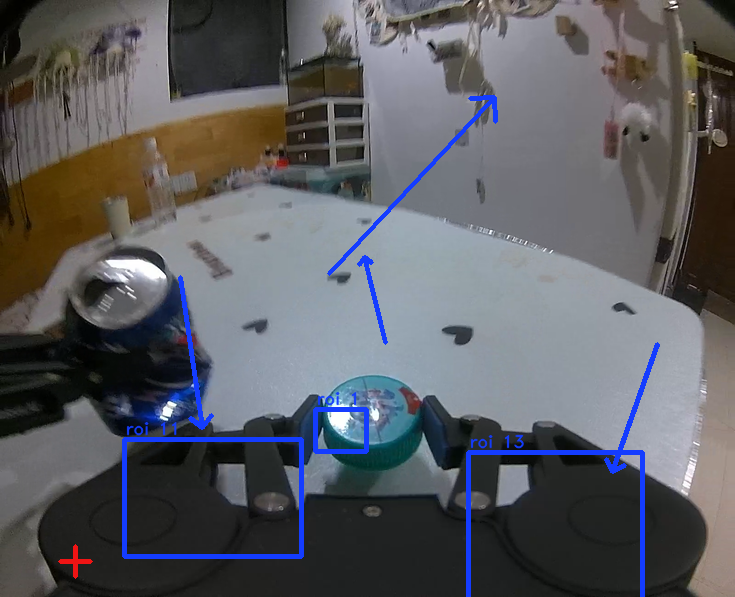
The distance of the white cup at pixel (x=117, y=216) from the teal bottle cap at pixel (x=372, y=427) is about 90.6 cm.
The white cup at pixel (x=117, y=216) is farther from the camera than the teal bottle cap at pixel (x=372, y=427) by 54.0 cm.
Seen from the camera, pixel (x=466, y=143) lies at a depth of 100.6 cm.
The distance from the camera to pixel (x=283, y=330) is 29.6 cm.
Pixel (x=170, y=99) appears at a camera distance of 114.3 cm.
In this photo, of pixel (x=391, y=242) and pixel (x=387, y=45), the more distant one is pixel (x=387, y=45).
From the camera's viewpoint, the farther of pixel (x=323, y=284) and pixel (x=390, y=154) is pixel (x=390, y=154).
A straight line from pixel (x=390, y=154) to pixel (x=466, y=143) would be 37.4 cm long.
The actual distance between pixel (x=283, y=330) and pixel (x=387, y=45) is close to 130.4 cm.
